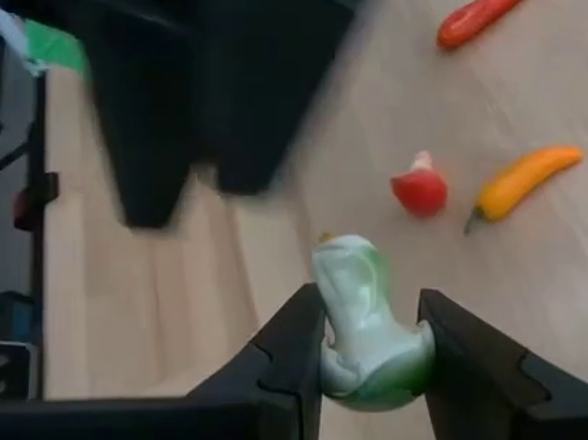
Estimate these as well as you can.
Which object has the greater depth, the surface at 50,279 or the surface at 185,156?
the surface at 50,279

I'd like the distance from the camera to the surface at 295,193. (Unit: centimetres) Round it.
~28cm

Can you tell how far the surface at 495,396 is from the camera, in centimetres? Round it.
~6cm

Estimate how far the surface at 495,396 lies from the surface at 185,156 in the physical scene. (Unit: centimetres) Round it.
~8cm

